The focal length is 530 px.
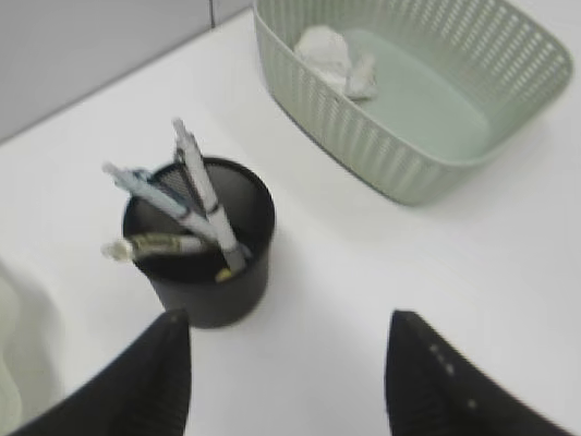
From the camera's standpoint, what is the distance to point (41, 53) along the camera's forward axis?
0.371 meters

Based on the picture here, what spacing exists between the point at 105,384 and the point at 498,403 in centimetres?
6.1

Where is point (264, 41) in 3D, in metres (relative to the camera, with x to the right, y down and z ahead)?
(-0.019, -0.125, 0.378)

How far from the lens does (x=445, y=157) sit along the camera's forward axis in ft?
1.406

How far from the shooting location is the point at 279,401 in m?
0.335

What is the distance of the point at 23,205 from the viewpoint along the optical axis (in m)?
0.379

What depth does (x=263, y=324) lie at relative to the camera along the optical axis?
355mm

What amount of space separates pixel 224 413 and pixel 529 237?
24.9 cm

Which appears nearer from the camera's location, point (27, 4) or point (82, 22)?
point (27, 4)

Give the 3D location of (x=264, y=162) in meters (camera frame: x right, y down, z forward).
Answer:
(-0.020, -0.043, 0.414)

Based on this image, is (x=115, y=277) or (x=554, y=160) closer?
(x=115, y=277)

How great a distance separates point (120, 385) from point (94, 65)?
0.379 metres

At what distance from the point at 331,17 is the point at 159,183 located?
26.1 cm

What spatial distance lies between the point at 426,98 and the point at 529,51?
85mm

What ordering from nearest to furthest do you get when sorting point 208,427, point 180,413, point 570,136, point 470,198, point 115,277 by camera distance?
point 180,413
point 208,427
point 115,277
point 470,198
point 570,136

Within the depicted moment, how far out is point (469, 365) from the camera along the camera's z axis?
94mm

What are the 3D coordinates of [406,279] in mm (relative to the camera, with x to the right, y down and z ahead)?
(80, 43, 377)

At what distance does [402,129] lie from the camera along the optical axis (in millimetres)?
438

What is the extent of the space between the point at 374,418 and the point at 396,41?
0.313 metres

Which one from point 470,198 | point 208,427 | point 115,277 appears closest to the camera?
point 208,427

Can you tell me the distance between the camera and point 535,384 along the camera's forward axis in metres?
0.353

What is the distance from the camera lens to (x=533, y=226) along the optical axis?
40.4 centimetres

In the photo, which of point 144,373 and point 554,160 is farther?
point 554,160
